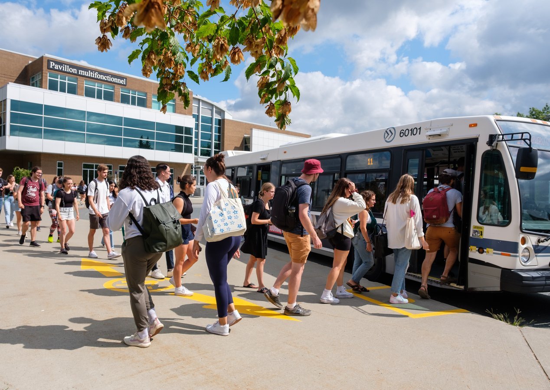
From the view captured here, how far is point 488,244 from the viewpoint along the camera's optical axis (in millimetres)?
5641

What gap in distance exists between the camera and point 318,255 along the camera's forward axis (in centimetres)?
1052

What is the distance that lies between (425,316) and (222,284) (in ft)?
9.48

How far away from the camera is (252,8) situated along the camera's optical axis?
3910mm

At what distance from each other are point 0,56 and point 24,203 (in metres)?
39.4

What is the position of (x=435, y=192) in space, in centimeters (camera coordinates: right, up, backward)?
(251, 4, -621)

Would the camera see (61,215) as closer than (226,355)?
No

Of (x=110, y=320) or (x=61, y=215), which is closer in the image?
(x=110, y=320)

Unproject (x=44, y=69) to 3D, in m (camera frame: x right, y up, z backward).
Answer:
(-21.94, 11.93, -37.84)

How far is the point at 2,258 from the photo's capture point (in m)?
7.66

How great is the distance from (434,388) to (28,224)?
952 cm

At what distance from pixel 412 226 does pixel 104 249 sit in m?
7.26

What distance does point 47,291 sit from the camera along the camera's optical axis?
5531 millimetres

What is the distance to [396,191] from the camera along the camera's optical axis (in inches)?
230

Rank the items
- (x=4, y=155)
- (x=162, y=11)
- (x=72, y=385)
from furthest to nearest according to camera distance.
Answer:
(x=4, y=155) → (x=72, y=385) → (x=162, y=11)

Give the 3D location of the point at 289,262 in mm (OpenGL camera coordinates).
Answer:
(195, -913, -5336)

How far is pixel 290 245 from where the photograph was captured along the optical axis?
16.4ft

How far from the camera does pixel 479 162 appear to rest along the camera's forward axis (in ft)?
19.5

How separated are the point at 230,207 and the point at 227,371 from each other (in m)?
1.57

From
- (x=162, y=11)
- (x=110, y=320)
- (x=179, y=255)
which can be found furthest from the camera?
(x=179, y=255)

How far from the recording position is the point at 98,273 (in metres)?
6.91

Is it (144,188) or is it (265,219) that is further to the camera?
(265,219)

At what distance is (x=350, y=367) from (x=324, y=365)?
0.77ft
